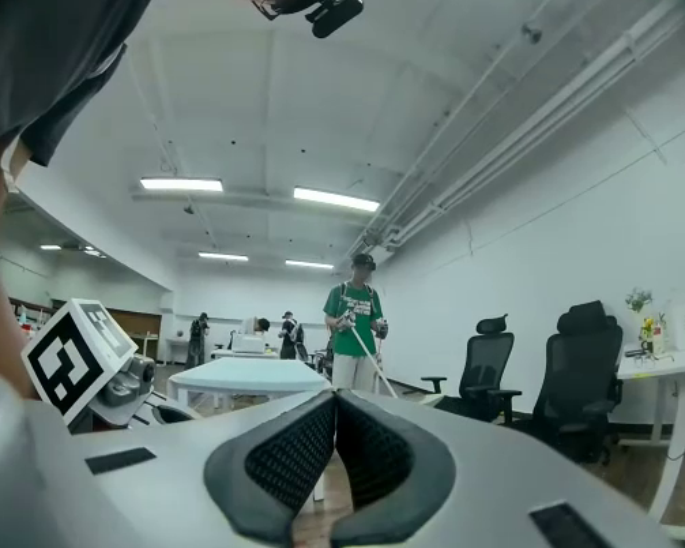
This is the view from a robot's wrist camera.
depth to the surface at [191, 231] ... 4.347 meters
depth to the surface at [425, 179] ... 2.885 meters
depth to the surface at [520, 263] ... 1.952 meters
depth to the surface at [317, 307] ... 5.987 meters
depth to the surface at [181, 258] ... 5.254 meters
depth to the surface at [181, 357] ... 4.332 meters
